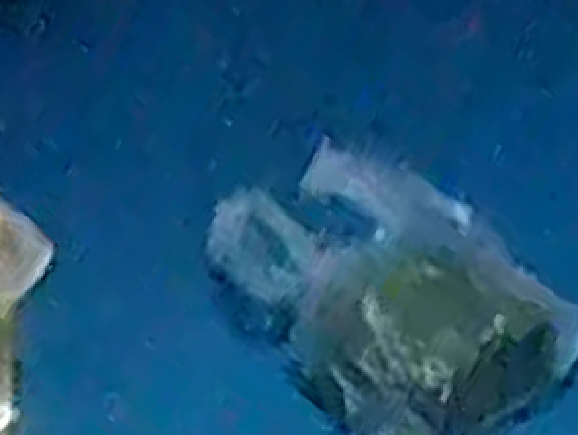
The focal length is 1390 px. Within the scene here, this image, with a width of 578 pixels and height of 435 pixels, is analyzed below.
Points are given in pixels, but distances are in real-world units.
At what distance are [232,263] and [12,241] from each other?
173 millimetres

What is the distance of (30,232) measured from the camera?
980mm

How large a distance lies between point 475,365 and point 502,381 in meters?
0.02

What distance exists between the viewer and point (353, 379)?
824mm

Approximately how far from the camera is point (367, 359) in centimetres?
81.1

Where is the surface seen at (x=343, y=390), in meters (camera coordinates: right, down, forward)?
(0.033, 0.104, 0.831)

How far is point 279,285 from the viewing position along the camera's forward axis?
0.87m

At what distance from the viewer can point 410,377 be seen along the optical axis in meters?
0.79

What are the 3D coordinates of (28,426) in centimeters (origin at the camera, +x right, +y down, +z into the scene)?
(-15.7, 12.6, 84.6)

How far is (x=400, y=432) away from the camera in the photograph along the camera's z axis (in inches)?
32.03

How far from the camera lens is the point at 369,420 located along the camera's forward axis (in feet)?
2.71

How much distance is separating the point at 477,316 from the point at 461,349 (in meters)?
0.04

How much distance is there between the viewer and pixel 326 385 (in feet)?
2.77

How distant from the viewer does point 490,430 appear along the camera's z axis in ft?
2.55

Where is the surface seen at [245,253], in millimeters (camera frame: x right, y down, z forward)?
(-27, 23, 885)

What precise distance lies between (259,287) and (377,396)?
0.11 meters
